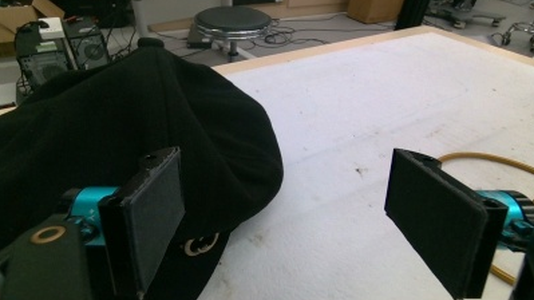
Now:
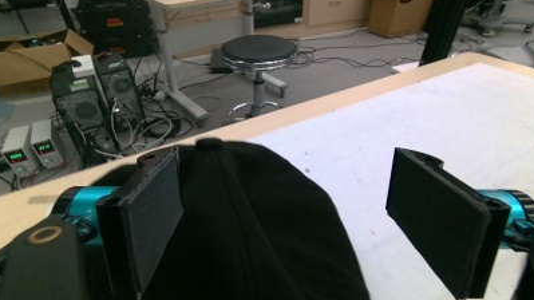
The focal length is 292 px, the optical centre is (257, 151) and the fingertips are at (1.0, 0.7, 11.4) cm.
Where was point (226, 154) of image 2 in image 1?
[166, 54]
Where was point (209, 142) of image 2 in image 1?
[151, 41]
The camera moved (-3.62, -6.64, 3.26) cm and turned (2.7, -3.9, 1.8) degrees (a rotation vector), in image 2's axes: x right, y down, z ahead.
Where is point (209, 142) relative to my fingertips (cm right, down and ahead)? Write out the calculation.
In image 1: (151, 41)
Lens distortion: small
With the camera's turn undone = (151, 41) rotated by (-2.7, 3.9, -1.8) degrees = (171, 62)
Parallax in y = 62 − 142 = -80 px
Pixels from centre = 62 − 151 = -89 px
Depth = (focal length × move down − pixels from centre × move ahead) / parallax = (292 × (-6.64) − (-89) × 3.26) / (-80) = (-1938.88 − (-290.14)) / (-80) = -1648.74 / (-80) = 20.6 cm
Right of the camera = (x − centre x) × depth / focal length = (209 − 257) × 20.6 / 292 = -3.4 cm
Down from the camera = (y − centre y) × depth / focal length = (142 − 151) × 20.6 / 292 = -0.6 cm
From the fingertips = (right, down, depth) − fingertips = (-3.4, -0.6, 20.6) − (1.0, 0.7, 11.4) = (-4.4, -1.3, 9.2) cm
Between the fingers? no
